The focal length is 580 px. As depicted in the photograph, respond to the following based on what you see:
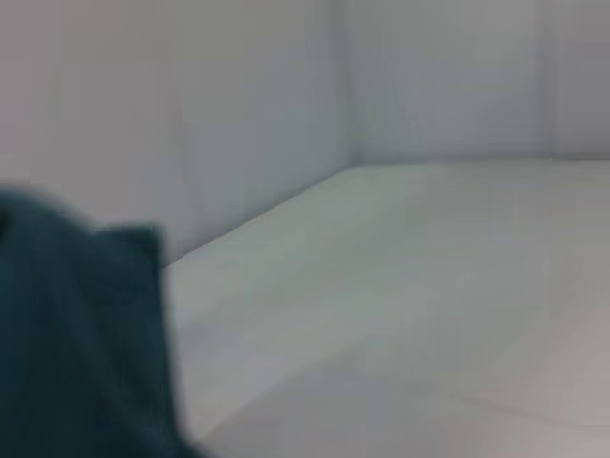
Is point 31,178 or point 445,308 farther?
point 31,178

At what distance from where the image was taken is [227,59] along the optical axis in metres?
0.880

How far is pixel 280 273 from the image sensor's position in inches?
28.63

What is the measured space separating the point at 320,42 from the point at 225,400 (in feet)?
2.320

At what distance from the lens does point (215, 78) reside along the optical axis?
2.863 ft

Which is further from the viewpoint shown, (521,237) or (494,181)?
(494,181)

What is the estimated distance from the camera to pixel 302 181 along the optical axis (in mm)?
1046

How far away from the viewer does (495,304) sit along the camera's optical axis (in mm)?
527

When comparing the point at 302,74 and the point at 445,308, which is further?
the point at 302,74

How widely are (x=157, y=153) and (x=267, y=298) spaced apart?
0.990 ft

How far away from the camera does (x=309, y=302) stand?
62.6 cm

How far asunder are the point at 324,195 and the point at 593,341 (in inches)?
24.84

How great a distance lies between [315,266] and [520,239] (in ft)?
0.798

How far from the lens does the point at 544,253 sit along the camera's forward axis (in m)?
0.606

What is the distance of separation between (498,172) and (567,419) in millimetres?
603

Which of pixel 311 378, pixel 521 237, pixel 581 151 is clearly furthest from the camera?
pixel 581 151

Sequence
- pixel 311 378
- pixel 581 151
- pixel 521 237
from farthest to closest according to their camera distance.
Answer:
pixel 581 151 > pixel 521 237 > pixel 311 378

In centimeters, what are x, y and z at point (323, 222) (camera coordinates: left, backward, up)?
(-2.0, -88.0, 1.2)

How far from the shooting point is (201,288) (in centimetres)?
73.9

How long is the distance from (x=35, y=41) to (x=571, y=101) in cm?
71.1

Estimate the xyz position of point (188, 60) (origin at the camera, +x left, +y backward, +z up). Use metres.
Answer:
(0.175, -0.833, 0.244)

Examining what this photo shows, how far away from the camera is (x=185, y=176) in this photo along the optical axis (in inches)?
34.22

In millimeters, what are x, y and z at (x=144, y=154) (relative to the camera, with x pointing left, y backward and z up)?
(233, -814, 107)
